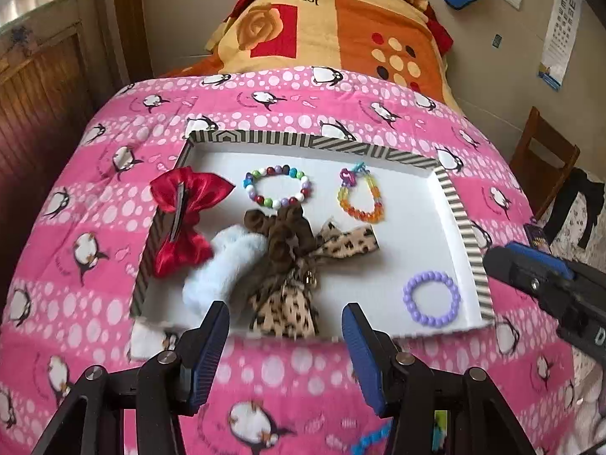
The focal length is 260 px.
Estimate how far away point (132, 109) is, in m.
0.332
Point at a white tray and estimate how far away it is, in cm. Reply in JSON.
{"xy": [419, 235], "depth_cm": 27.2}
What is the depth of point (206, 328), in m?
0.096
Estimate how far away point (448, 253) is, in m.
0.264
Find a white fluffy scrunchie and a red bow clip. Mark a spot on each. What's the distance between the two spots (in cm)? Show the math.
White fluffy scrunchie: at (239, 248), depth ~ 19.8 cm
Red bow clip: at (183, 192), depth ~ 20.5 cm
Gap in the image plane ~ 6.9 cm
Depth gap = 20.5 - 19.8 = 0.7 cm
Straight-line distance = sqrt(gap in the image plane**2 + depth gap**2) = sqrt(6.9**2 + 0.7**2) = 6.9 cm
